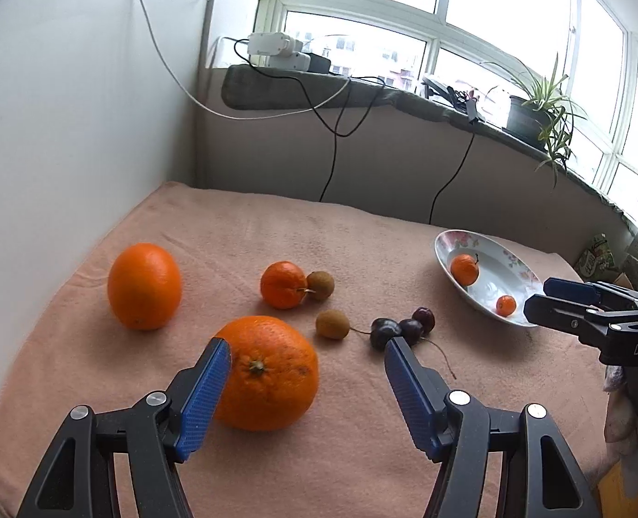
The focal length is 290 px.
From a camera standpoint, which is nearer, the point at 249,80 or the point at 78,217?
the point at 78,217

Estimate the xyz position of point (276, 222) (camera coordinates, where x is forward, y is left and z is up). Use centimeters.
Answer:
(35.2, 5.3, 4.6)

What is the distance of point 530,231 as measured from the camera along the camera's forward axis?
61.5cm

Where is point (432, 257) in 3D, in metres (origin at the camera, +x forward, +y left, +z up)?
(0.357, -0.150, 0.002)

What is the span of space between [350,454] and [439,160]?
0.534 m

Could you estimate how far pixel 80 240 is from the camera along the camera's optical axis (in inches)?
8.27

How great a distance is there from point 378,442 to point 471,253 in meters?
0.297

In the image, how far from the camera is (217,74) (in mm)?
418

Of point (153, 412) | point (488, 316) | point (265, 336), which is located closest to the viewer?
point (153, 412)

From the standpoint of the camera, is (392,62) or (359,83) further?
(392,62)

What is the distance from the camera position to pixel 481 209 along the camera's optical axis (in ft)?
1.886

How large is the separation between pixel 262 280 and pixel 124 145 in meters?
0.241

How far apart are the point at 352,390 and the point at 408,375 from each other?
0.368 feet

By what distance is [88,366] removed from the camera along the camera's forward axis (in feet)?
0.482

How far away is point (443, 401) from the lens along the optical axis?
0.072 metres

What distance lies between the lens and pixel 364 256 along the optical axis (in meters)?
0.328

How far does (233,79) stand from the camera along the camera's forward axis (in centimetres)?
42.0

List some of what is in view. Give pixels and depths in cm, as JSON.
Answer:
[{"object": "small mandarin", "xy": [284, 285], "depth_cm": 23.1}, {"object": "brown longan", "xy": [321, 285], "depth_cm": 25.2}]
